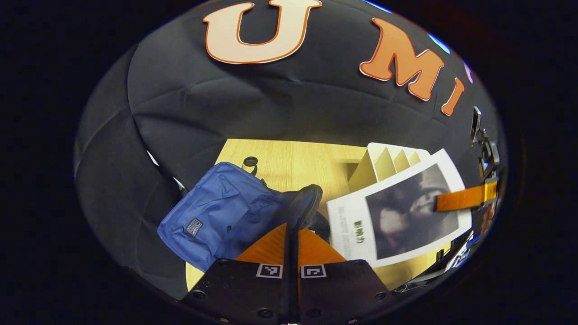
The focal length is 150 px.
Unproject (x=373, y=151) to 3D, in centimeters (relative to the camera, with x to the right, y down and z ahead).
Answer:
(28.0, -5.4, 41.1)

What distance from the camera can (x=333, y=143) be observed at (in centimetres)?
64.2

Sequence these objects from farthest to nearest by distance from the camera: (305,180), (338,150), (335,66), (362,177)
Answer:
(338,150)
(305,180)
(362,177)
(335,66)

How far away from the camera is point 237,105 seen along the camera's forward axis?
439 mm

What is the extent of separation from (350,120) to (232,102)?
0.439 m

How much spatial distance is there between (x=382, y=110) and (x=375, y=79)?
0.517 feet

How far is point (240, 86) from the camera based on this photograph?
373 mm

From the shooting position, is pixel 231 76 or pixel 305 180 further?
pixel 305 180

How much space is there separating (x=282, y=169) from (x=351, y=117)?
0.349m

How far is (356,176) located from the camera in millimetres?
449

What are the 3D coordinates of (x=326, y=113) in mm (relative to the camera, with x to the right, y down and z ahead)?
(138, -217, 477)

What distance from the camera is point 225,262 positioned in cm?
6.3

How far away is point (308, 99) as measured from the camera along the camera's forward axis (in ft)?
1.389

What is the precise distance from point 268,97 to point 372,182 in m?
0.432

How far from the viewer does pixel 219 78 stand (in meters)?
0.331

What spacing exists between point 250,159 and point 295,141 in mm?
217

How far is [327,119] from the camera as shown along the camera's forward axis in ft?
1.651

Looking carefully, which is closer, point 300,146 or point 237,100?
point 237,100

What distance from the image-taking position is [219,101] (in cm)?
41.5

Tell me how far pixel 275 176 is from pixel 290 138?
20.9 cm

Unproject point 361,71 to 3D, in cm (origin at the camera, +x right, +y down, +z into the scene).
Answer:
(21.8, -32.0, 29.7)

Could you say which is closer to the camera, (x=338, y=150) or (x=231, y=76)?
(x=231, y=76)

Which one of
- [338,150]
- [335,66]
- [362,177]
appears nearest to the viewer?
[335,66]
